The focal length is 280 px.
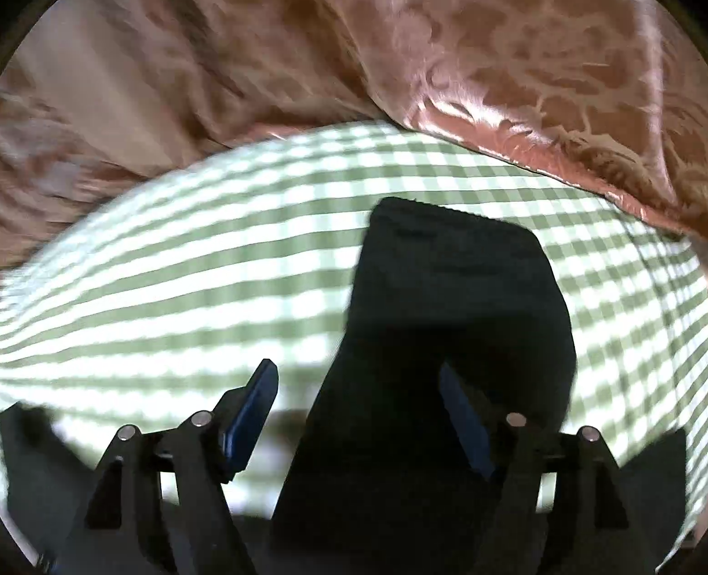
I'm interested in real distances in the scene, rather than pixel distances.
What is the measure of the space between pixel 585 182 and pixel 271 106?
1.113ft

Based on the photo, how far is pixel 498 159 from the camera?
224mm

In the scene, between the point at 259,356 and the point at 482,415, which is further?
the point at 259,356

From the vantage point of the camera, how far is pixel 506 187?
8.25 inches

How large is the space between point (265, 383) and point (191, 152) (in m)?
0.276

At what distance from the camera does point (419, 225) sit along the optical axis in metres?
0.182

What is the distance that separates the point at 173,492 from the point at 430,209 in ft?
0.893

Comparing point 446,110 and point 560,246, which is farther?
point 446,110

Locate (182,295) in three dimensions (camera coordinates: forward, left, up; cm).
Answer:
(18.4, 13.0, -0.6)

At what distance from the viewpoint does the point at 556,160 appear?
21.0cm

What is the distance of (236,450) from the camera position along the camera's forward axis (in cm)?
6.5

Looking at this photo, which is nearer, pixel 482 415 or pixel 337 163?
pixel 482 415

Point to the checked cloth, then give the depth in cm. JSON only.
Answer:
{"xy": [175, 271], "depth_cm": 19.4}

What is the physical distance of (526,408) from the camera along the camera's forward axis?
120 millimetres

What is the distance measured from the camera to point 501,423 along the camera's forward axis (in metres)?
0.067

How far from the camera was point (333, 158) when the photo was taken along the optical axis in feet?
0.743

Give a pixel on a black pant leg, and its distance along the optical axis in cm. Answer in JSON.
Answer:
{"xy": [448, 308], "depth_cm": 15.1}

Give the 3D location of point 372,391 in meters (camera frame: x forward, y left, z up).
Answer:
(0.131, -0.009, -0.051)

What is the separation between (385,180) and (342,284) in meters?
0.096
